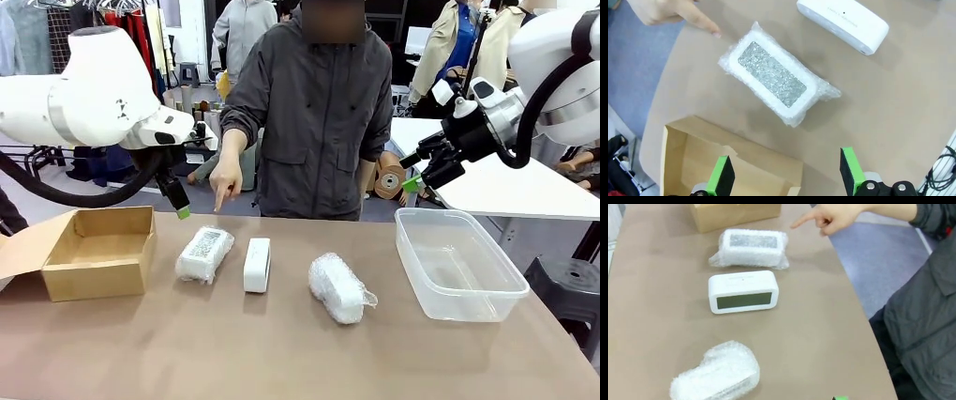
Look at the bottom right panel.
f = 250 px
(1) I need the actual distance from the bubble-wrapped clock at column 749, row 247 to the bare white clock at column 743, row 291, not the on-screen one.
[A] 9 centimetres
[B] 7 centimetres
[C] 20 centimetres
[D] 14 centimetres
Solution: [D] 14 centimetres
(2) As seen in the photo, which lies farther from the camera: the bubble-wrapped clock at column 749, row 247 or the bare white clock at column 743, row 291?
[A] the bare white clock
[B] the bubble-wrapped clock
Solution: [B] the bubble-wrapped clock
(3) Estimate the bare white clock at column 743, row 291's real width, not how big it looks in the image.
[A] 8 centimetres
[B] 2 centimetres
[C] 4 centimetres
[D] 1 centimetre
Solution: [A] 8 centimetres
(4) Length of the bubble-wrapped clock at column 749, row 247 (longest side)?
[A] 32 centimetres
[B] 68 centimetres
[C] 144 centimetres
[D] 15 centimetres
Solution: [D] 15 centimetres
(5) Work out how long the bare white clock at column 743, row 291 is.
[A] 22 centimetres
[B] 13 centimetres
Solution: [B] 13 centimetres
